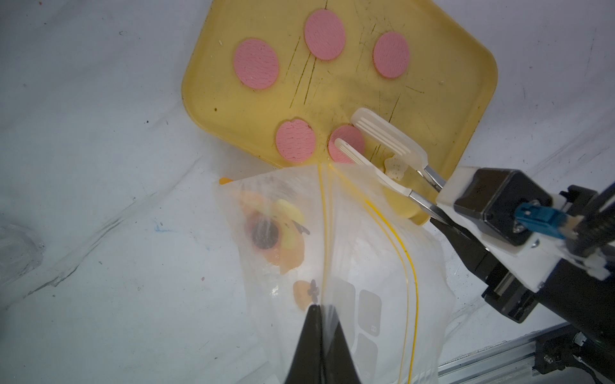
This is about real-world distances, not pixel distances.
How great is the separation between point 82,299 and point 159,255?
8.6 cm

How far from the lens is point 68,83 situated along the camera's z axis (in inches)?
7.33

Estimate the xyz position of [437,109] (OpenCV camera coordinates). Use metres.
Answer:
(0.148, -0.093, 0.259)

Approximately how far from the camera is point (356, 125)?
0.778 ft

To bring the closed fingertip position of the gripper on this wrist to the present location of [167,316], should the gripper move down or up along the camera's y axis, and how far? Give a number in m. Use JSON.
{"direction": "down", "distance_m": 0.081}

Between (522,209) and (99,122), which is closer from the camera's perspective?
(522,209)

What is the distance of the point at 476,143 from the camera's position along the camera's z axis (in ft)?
0.925

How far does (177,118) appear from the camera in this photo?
0.208 metres

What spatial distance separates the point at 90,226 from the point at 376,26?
1.133 feet

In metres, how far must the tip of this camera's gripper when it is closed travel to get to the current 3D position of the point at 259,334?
0.221

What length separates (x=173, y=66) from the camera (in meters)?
0.199

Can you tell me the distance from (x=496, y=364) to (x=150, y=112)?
2.016 feet

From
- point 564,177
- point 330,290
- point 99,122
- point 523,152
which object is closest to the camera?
point 330,290

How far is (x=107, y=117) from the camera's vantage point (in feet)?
0.644

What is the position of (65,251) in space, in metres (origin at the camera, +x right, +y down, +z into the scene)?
(-0.243, 0.055, 0.210)

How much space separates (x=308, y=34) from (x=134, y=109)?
178 mm

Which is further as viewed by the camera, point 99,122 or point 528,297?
point 99,122

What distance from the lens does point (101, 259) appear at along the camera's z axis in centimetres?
21.8

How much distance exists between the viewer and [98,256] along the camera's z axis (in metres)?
0.217

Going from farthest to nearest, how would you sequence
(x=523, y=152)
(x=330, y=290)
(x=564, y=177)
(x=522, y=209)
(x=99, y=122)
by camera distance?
(x=564, y=177)
(x=523, y=152)
(x=99, y=122)
(x=522, y=209)
(x=330, y=290)

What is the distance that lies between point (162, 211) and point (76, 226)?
76 mm

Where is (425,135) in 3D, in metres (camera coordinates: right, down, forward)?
(0.136, -0.064, 0.262)

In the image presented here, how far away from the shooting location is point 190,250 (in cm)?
23.4

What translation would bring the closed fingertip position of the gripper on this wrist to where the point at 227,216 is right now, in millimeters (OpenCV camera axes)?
(-94, -25, 139)

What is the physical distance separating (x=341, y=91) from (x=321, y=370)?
227 millimetres

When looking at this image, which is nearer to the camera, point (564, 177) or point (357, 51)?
point (357, 51)

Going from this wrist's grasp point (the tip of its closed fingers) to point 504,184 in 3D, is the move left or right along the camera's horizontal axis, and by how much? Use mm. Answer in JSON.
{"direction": "right", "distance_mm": 104}
